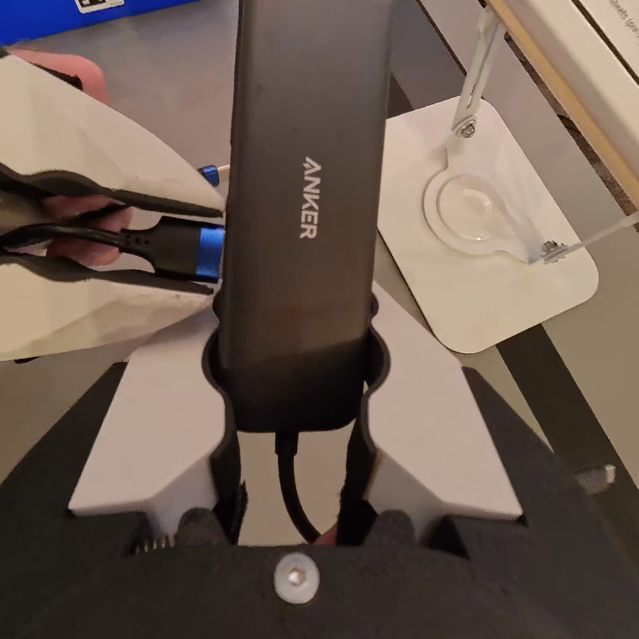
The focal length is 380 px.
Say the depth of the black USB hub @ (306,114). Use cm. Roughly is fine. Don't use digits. nine centimetres
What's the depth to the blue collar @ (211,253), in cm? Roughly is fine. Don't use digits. nine centimetres
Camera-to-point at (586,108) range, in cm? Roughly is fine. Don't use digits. nineteen centimetres
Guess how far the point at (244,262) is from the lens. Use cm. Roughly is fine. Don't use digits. nine centimetres
